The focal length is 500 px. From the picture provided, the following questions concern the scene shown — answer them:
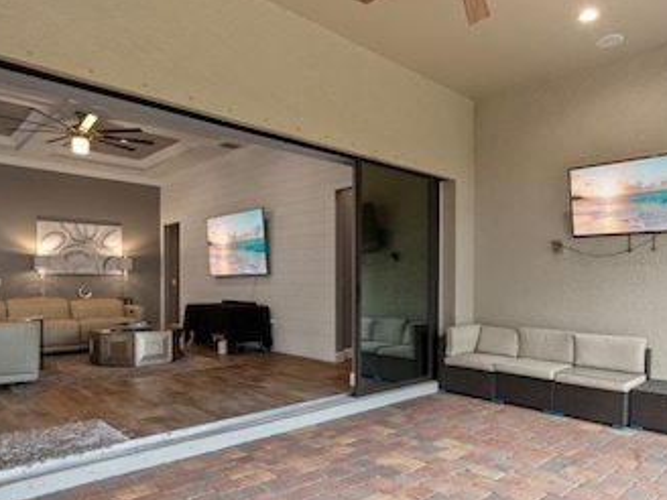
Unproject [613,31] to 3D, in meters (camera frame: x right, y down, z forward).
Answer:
(2.27, -1.74, 4.01)

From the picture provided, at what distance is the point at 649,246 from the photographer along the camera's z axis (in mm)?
4121

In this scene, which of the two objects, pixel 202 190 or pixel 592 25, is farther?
pixel 202 190

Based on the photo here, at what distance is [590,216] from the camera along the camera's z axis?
439 cm

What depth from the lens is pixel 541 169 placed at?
16.1 ft

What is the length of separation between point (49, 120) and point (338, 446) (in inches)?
248

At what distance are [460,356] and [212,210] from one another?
580cm

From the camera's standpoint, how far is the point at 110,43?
309cm

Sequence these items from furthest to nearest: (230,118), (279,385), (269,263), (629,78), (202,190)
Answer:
1. (202,190)
2. (269,263)
3. (279,385)
4. (629,78)
5. (230,118)

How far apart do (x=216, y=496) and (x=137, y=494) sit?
17.4 inches

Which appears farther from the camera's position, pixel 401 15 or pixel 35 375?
pixel 35 375

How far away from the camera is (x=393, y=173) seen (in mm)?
5140

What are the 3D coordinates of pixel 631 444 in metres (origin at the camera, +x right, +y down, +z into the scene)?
(2.12, 1.39, 3.27)

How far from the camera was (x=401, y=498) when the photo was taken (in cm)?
252

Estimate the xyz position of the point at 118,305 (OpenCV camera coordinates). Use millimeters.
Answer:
(-3553, 994, 8570)

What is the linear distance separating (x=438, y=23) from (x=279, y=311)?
16.0 ft

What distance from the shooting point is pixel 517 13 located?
150 inches

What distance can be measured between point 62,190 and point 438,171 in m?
7.48

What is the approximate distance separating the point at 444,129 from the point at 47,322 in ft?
20.6

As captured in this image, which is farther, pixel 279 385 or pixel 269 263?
pixel 269 263

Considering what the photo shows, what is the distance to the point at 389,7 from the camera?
12.6 ft

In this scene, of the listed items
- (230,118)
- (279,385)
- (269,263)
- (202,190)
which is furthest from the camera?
(202,190)

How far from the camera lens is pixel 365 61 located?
15.0 feet
